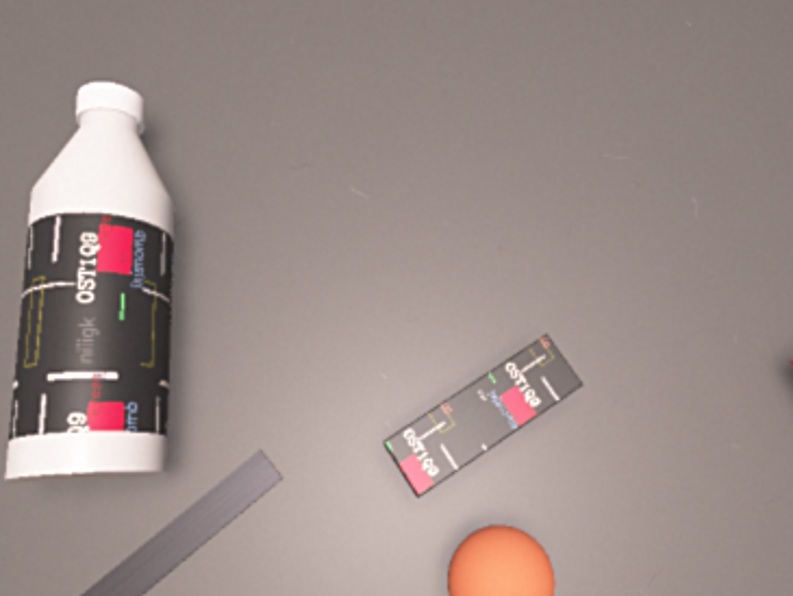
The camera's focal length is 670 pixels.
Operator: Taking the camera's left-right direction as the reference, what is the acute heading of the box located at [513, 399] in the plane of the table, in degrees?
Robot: 33
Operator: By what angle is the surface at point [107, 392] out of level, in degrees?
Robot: 33
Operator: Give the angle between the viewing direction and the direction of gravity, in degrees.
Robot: 17
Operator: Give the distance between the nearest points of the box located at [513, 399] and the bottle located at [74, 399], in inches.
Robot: 3.7
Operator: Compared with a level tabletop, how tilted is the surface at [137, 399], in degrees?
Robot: 57
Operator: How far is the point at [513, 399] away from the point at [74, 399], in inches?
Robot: 7.1
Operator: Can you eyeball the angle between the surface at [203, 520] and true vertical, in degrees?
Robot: 89
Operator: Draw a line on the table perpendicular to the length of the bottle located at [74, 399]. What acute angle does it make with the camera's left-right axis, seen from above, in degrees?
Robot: 2
